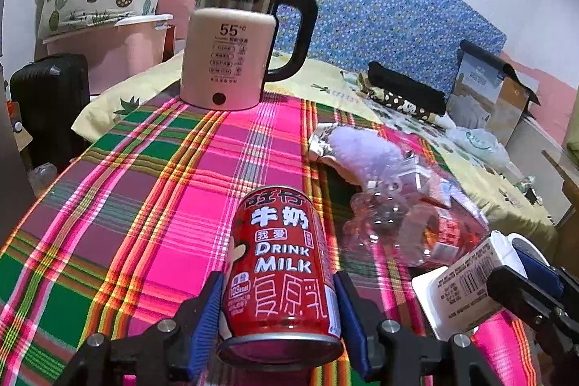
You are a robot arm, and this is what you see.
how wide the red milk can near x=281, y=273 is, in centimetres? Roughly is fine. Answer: Approx. 4 centimetres.
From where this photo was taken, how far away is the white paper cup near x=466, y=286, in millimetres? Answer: Approx. 110 millimetres.
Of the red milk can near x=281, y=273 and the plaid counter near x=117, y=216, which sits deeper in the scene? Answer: The plaid counter.
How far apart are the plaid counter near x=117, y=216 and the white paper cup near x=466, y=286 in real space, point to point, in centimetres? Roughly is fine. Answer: Approx. 25 centimetres.
